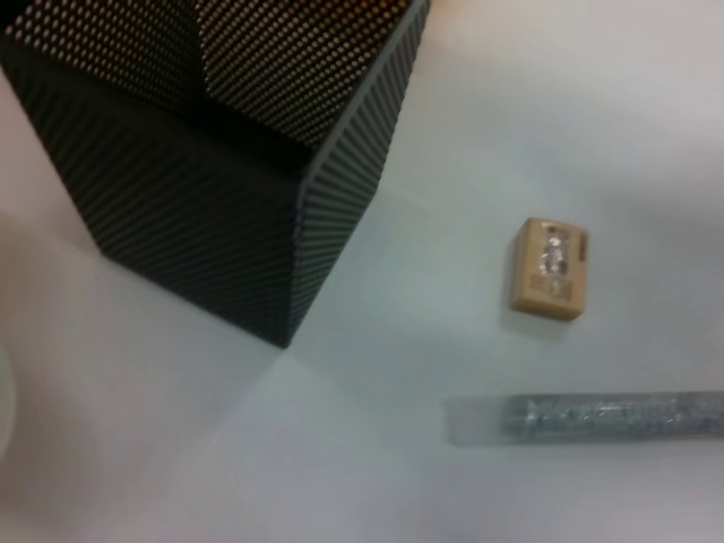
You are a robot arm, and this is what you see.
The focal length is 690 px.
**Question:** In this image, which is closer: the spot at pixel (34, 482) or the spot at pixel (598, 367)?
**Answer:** the spot at pixel (34, 482)

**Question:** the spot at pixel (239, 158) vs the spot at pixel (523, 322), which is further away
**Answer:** the spot at pixel (523, 322)

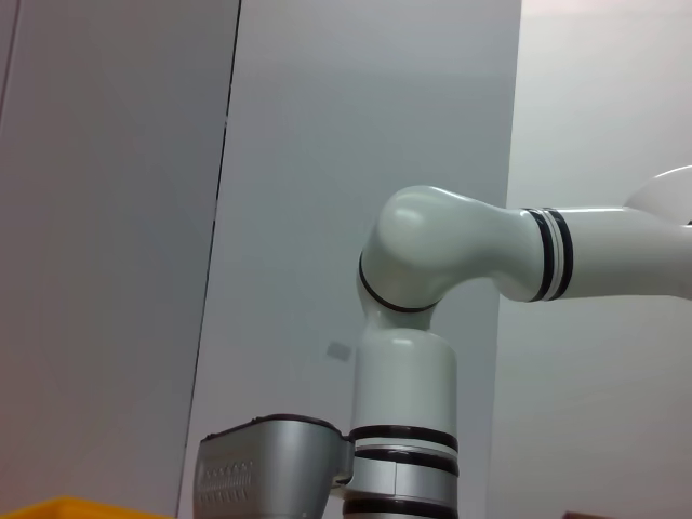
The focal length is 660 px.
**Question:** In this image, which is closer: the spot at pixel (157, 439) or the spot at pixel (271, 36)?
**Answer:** the spot at pixel (157, 439)

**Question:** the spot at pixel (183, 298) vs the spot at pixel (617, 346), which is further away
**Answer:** the spot at pixel (617, 346)

